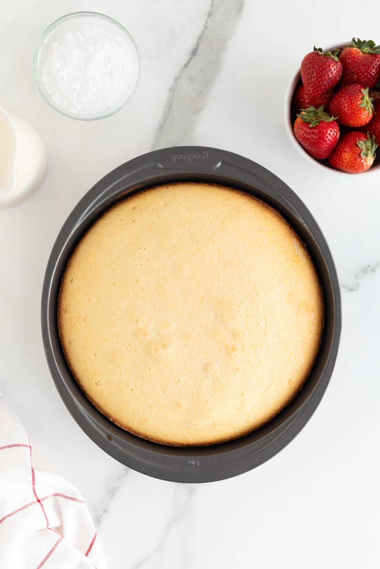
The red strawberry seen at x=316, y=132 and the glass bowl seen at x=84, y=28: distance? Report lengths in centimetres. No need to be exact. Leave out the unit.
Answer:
24
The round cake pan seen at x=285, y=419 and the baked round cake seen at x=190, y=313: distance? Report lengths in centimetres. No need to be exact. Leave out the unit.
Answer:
12
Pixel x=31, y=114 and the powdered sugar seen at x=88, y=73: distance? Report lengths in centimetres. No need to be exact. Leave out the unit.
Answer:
7
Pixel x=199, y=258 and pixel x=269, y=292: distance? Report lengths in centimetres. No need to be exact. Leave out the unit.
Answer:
6
